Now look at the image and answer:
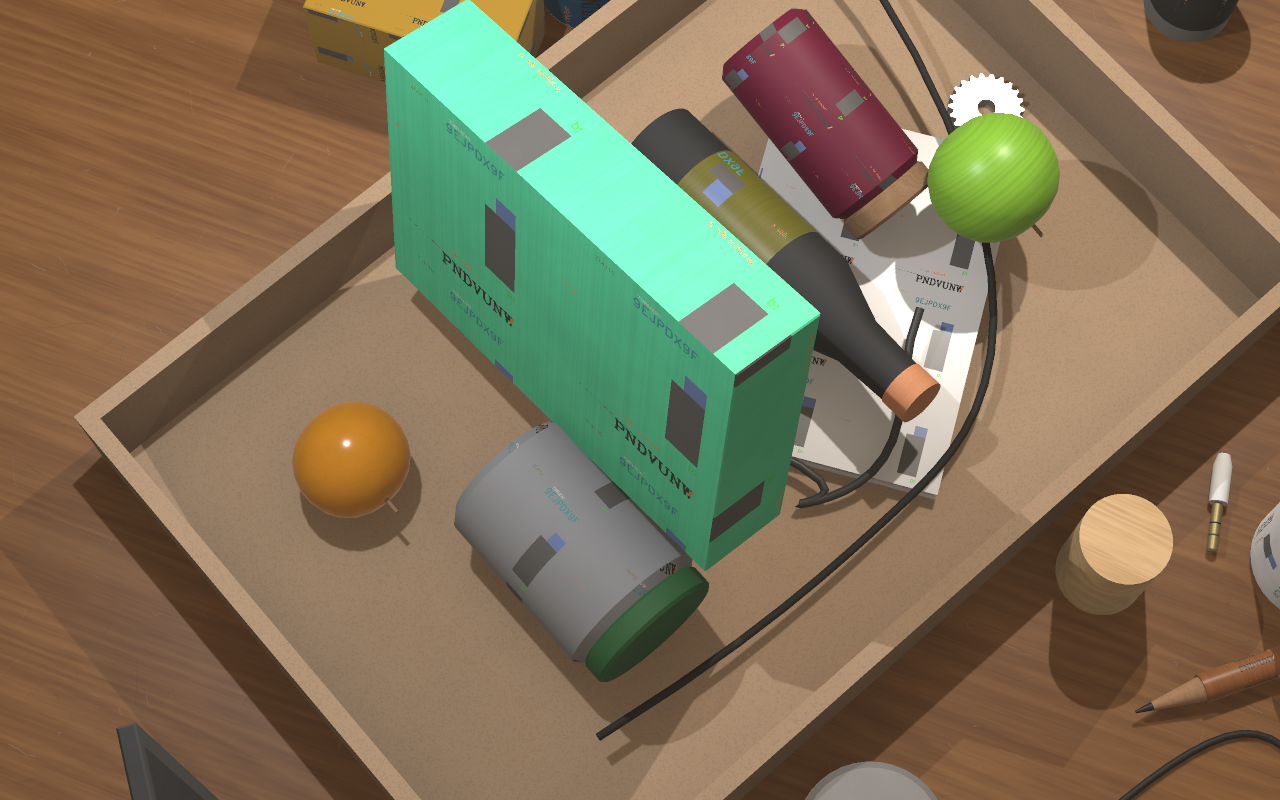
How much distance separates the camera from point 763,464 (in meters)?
1.202

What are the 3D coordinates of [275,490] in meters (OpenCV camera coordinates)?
(-0.215, 0.053, 1.361)

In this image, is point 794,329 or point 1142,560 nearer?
point 794,329

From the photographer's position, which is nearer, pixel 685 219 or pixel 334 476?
pixel 685 219

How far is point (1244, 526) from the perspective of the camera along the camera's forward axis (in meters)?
1.361

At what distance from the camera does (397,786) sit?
1234 millimetres

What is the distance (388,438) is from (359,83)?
0.262 meters

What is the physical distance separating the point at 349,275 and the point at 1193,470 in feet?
1.701

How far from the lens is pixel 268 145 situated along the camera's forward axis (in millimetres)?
1434

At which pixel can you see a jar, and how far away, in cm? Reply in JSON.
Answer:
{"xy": [578, 552], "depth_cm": 125.9}

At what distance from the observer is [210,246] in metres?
1.412

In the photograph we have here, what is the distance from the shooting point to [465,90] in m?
1.187

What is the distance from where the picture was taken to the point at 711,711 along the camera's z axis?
1.321 metres

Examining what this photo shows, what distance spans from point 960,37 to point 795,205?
0.530 ft

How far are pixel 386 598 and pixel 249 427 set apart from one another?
134 millimetres

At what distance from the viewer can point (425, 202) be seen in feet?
4.160

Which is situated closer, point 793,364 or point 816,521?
point 793,364

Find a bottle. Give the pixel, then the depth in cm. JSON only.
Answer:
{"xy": [789, 257], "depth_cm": 133.0}

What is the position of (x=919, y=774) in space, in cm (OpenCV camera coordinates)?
(15.9, 21.3, 131.4)
